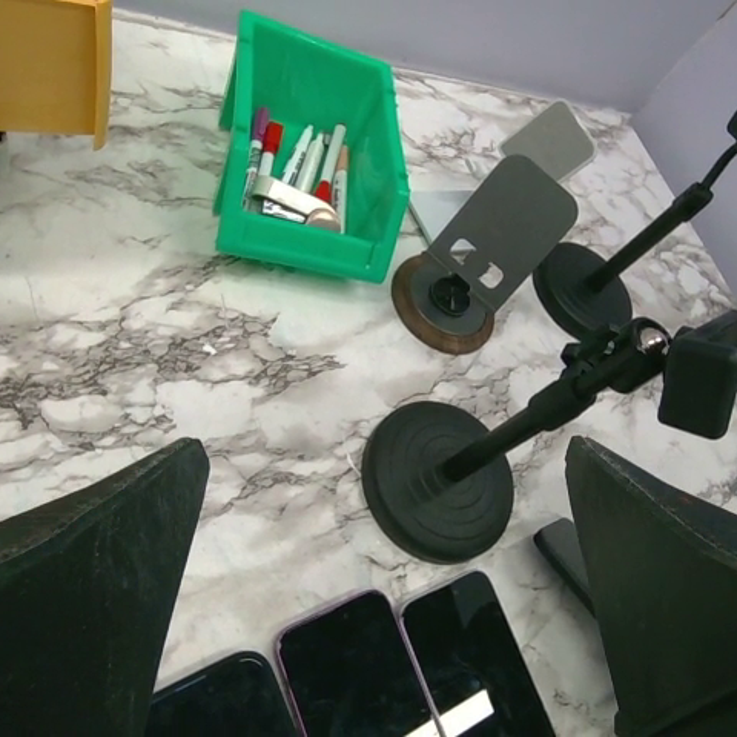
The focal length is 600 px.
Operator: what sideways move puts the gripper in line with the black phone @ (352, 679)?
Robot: In the left-right direction, the black phone @ (352, 679) is displaced from the claw by 3 cm to the left.
